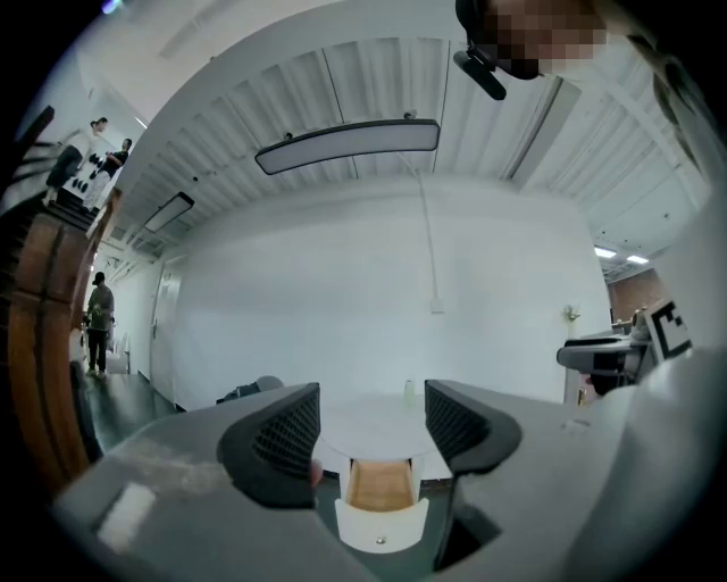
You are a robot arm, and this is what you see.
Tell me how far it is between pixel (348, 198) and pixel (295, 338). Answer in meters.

roughly 1.24 metres

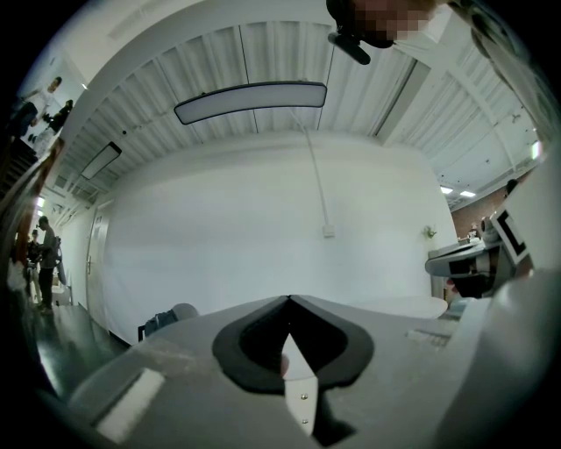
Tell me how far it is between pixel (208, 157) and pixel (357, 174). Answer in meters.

roughly 1.58 metres

